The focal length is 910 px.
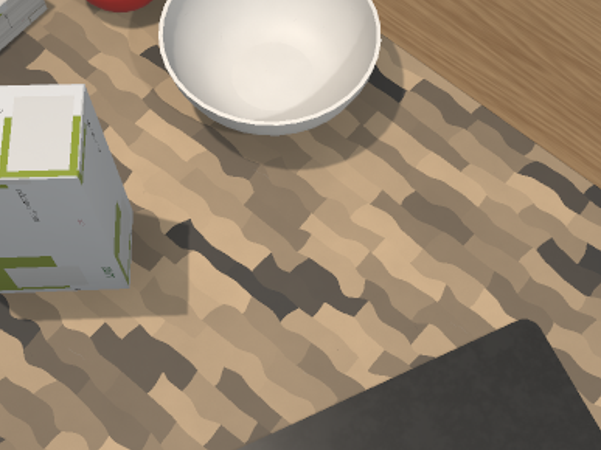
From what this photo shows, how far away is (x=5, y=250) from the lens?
1.900 ft

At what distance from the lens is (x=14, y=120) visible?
515 millimetres

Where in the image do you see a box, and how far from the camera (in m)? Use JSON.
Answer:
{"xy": [17, 185], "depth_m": 0.506}

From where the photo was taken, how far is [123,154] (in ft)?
2.267

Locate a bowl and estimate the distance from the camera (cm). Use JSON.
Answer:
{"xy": [269, 39], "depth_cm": 73.2}

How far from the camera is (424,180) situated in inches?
26.81

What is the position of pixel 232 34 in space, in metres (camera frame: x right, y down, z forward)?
(-0.053, -0.150, 0.729)

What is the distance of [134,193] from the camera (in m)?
0.677

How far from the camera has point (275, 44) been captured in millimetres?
731

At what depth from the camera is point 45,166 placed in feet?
1.649

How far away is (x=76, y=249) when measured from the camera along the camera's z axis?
58.1 centimetres

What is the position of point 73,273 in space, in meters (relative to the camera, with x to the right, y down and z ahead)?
(-0.151, 0.033, 0.616)
